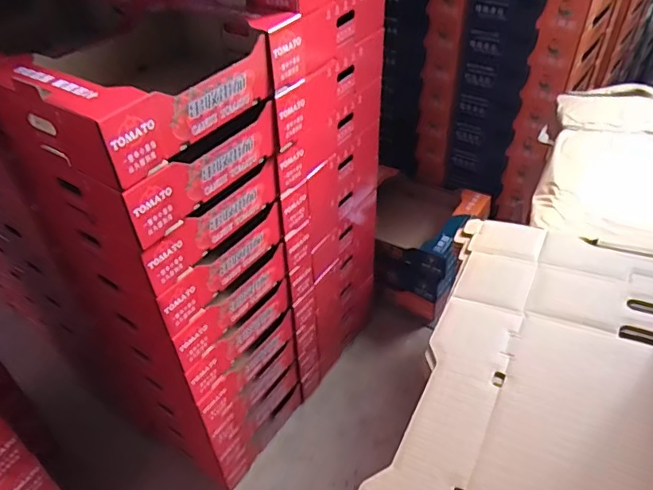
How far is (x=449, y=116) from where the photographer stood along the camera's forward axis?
1657mm

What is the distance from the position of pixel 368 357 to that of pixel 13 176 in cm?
105.2

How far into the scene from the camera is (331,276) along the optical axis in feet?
4.34

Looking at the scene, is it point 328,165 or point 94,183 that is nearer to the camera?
point 94,183

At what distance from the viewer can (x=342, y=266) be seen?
1356 millimetres

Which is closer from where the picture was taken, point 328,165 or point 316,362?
point 328,165

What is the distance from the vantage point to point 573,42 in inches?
51.57

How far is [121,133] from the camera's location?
2.122 ft

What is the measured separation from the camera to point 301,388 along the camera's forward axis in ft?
4.67

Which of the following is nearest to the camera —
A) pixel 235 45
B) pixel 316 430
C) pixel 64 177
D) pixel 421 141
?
pixel 64 177

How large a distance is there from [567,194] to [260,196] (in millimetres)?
536

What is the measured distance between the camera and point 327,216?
1186 mm

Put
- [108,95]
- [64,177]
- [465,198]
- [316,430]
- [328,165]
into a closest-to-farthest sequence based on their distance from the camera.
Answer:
[108,95], [64,177], [328,165], [316,430], [465,198]

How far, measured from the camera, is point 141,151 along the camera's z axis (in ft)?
2.23

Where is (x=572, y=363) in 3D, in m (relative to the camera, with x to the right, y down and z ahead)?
(0.284, 0.139, 0.624)

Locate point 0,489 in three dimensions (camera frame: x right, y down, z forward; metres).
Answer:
(-0.591, 0.443, 0.891)

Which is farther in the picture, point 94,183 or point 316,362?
point 316,362

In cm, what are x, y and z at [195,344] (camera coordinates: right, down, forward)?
(-24.2, 18.4, 94.4)

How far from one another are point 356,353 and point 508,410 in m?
1.00

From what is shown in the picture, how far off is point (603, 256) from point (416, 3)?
107.5cm

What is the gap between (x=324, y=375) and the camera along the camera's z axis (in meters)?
1.50

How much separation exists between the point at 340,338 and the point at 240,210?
0.72m

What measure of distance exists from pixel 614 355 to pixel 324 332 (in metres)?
0.87
